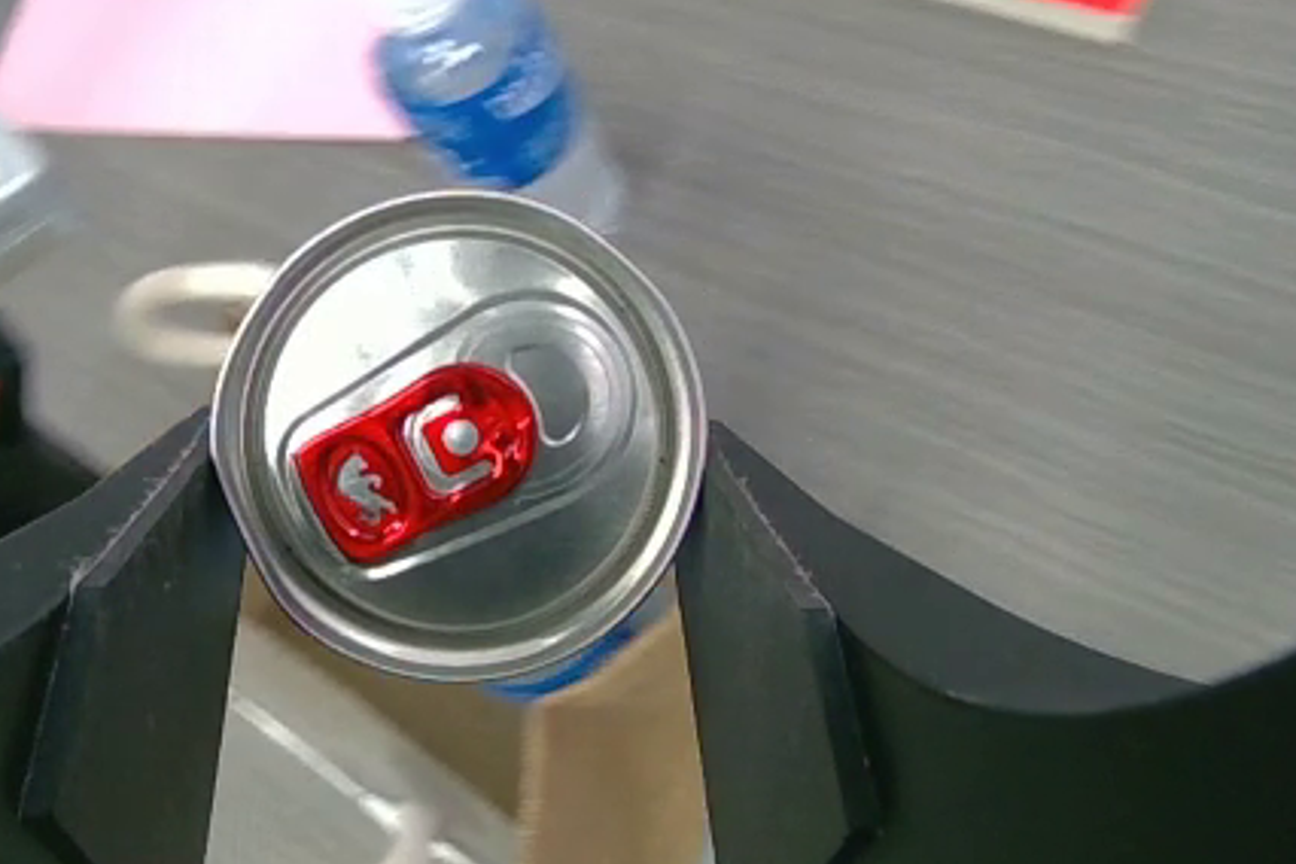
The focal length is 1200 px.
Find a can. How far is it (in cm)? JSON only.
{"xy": [460, 409], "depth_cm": 12.1}
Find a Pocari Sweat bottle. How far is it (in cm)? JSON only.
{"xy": [473, 68], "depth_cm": 41.1}
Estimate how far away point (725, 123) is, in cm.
56.1
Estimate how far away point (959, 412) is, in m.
0.477
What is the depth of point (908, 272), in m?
0.506
